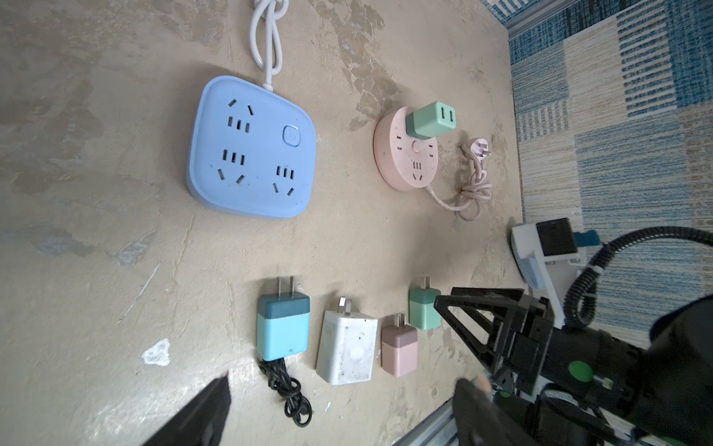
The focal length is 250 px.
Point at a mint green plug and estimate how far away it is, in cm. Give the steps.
Position in the image: (432, 119)
Endpoints: (406, 132), (455, 110)
Apparent span = √((455 − 406)² + (132 − 110)²) = 54 px
True span ≈ 6.5 cm
Distance from the camera = focal length × true span ÷ apparent span = 250 × 6.5 ÷ 54 = 30.1 cm
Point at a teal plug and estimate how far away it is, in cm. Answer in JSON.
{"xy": [424, 318], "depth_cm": 32.7}
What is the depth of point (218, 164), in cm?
17.5
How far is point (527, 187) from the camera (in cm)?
65.1
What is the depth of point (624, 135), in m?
0.52
